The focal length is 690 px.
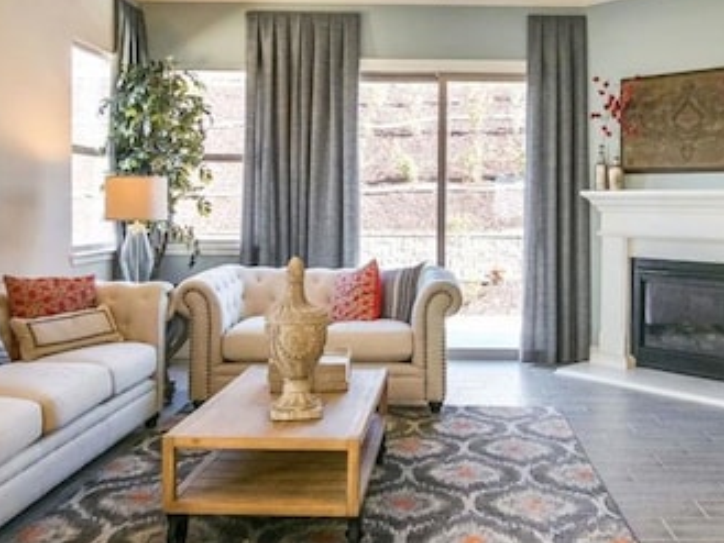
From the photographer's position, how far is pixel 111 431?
11.8 feet

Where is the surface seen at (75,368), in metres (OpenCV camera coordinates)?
(-1.29, 0.44, 3.40)

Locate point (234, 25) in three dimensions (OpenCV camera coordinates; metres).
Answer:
(-1.01, -2.00, 5.62)

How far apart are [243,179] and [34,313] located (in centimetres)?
218

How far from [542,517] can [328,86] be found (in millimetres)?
3773

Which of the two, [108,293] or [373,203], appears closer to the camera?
[108,293]

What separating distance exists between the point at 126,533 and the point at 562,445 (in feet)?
6.88

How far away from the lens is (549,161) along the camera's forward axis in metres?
5.29

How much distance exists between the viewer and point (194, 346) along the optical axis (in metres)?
4.43

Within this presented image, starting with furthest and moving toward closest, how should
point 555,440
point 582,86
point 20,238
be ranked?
point 582,86 > point 20,238 > point 555,440

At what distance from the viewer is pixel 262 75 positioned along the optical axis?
550 centimetres

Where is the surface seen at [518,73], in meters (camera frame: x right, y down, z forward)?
(1.29, -1.63, 5.41)

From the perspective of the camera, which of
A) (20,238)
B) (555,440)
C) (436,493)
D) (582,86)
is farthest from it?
(582,86)

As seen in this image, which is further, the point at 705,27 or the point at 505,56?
the point at 505,56

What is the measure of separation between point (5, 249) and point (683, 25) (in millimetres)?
4729

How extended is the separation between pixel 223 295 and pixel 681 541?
3009 millimetres

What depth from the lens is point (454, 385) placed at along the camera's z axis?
4.87m

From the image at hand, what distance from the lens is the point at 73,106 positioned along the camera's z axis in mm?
4974

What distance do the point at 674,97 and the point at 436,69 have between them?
189 centimetres

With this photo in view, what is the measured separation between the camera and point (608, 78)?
5136 mm

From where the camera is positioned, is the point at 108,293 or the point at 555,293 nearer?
the point at 108,293

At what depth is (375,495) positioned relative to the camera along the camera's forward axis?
305 cm

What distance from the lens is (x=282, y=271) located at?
202 inches
